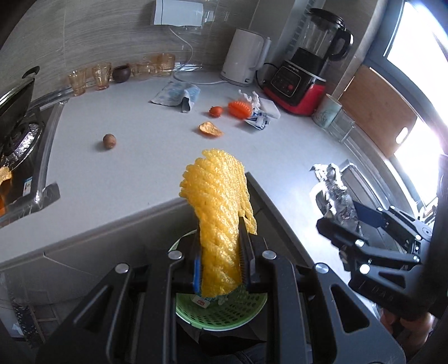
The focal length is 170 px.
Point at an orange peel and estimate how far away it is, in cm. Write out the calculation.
Position in the image: (210, 129)
Edges: (201, 123), (217, 137)
Apparent span = √((217 - 201)² + (137 - 123)²) = 21 px
Physical span ≈ 5.1 cm
Distance from the camera = focal length × physical span / apparent span = 170 × 5.1 / 21 = 41.3 cm
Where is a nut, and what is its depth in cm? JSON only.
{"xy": [109, 141], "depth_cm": 28.9}
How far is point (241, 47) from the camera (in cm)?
51.8
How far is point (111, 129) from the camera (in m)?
0.336
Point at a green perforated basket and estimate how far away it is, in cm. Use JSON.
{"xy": [224, 314], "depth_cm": 39.9}
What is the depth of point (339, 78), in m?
0.523
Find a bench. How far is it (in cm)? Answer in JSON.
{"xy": [126, 168], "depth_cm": 28.8}
